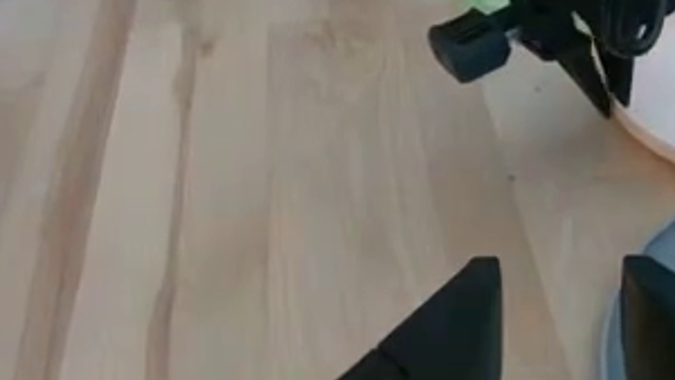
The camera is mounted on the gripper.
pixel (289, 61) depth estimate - 50.7 cm
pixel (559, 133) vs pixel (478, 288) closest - Pixel (478, 288)
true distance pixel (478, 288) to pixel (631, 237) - 32.7 cm
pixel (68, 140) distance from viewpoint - 46.9 cm
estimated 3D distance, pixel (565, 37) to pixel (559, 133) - 7.3 cm
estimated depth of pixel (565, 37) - 38.9 cm
